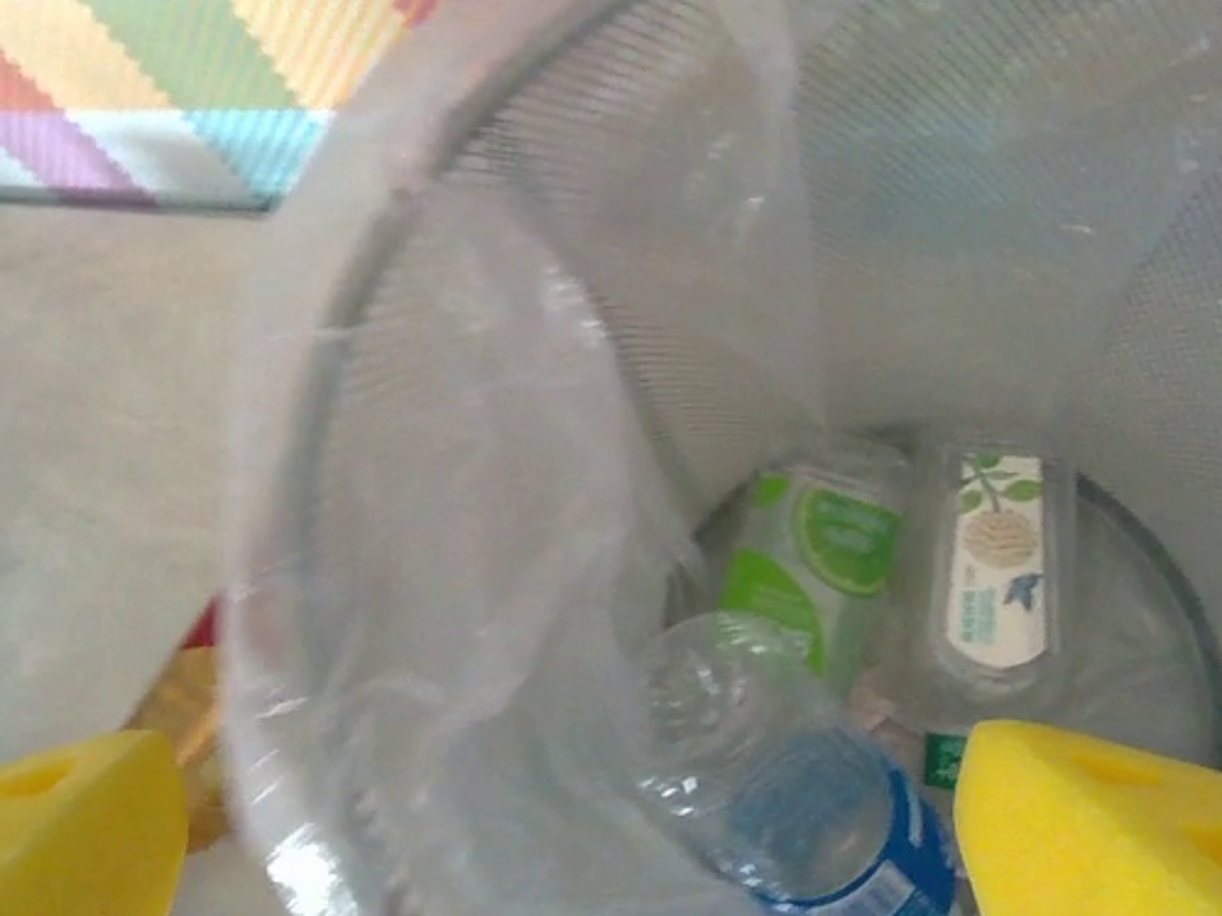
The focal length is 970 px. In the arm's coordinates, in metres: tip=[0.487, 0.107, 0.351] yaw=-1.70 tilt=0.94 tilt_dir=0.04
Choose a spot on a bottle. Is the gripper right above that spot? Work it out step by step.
Bottle: pixel (762, 777)
Where the gripper would land: (741, 852)
Error right in the image ≈ 0.008 m
Error up in the image ≈ 0.022 m
Image right, in the arm's axes = (cos(yaw), sin(yaw)) = (cos(-1.70), sin(-1.70)) = (-0.129, -0.992)
Image up, in the arm's axes = (-sin(yaw), cos(yaw)) = (0.992, -0.129)
Move = error right * image right + error up * image up = 0.008 * (-0.129, -0.992) + 0.022 * (0.992, -0.129) = (0.021, -0.011) m
Target = tip + move = (0.487, 0.107) + (0.021, -0.011) = (0.508, 0.096) m
Length of the move = sqrt(0.021^2 + (-0.011)^2) = 0.024 m
Lined up (within 0.02 m)? 0.024 >= 0.02, so no
